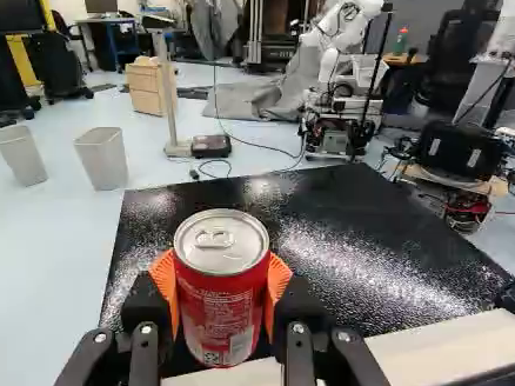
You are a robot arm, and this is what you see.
Q: Distance of the red can at [221, 301] from the lens? No need to be exact.
A: 0.16 metres
Q: Before I do anything, I need to know how wide the red can at [221, 301] is. No need to be exact.
A: 0.05 metres
Q: Let me check the distance from the red can at [221, 301] to the pale strip at [439, 363]. No need to be exact.
A: 0.22 metres
Q: Please tell me the depth of the pale strip at [439, 363] as seen from the camera. No need to be exact.
A: 0.24 metres
